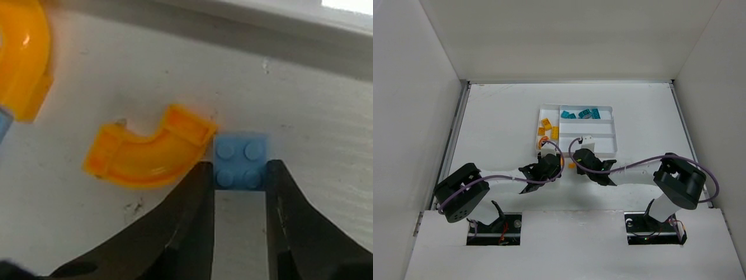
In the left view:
Q: Distance from the small light blue lego at (240,156) to the orange curved lego at (144,151)?
A: 3.1 cm.
Q: Work out how far the small light blue lego at (240,156) is from the camera's viewpoint.
A: 14.8 cm.
Q: At what distance from the camera does the orange curved lego at (144,151) appear?
A: 15.9 cm.
Q: Tell me how far it is between the surface at (335,151) and the surface at (145,95).
A: 6.3 cm.
Q: I'd like the distance from the camera to the surface at (103,153).
A: 16.1 cm.
Q: What distance is the surface at (145,95) from the camera at?
A: 16.3 cm.
Q: please estimate depth for the surface at (176,47)
A: 15.9 cm.
Q: Please report the distance between the lens and the surface at (44,60).
A: 16.4 cm.
